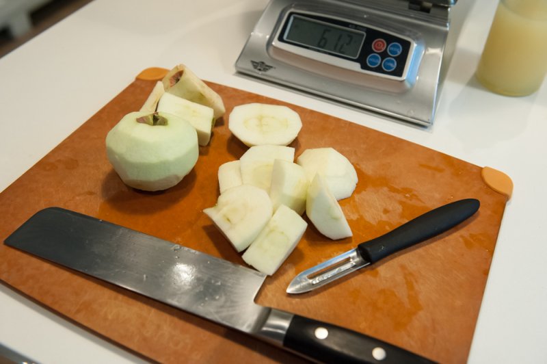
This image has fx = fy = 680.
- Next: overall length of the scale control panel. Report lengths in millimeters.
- 124 millimeters, roughly.
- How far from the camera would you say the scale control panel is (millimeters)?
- Approximately 621 millimeters.
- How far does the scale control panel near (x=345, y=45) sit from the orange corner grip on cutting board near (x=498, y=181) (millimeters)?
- Approximately 186 millimeters.
